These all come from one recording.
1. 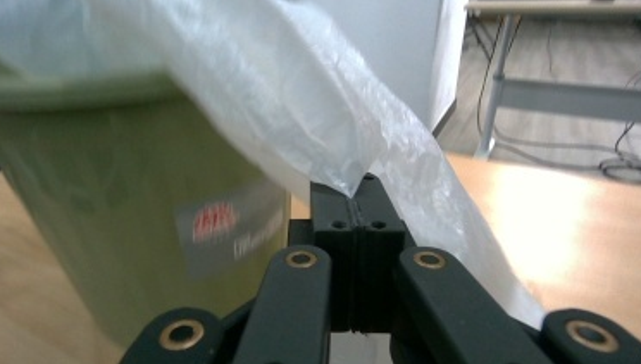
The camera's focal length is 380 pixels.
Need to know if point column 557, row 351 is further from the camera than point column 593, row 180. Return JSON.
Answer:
{"estimate": false}
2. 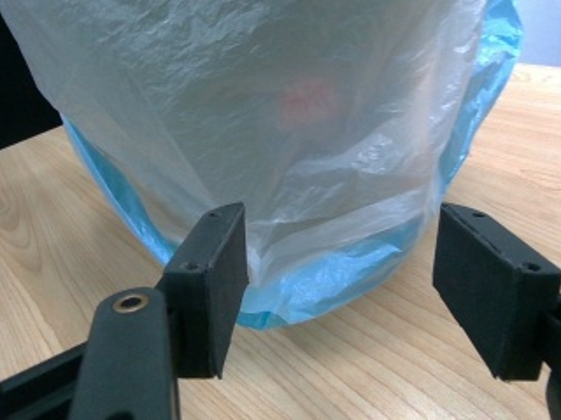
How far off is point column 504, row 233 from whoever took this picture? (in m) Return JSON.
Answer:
{"estimate_m": 0.082}
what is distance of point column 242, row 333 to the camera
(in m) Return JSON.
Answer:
{"estimate_m": 0.200}
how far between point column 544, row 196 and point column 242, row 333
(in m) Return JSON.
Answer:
{"estimate_m": 0.209}
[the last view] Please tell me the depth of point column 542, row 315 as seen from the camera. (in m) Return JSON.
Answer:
{"estimate_m": 0.068}
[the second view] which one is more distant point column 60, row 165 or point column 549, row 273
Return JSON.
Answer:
{"estimate": "point column 60, row 165"}
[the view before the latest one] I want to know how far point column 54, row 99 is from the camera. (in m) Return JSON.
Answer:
{"estimate_m": 0.143}
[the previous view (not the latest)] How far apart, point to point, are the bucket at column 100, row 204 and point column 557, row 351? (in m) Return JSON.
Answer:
{"estimate_m": 0.189}
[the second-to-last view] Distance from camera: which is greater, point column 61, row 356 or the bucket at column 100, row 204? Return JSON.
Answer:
{"estimate": "point column 61, row 356"}
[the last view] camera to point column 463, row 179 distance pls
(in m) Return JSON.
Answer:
{"estimate_m": 0.269}
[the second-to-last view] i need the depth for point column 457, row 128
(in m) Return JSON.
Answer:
{"estimate_m": 2.208}
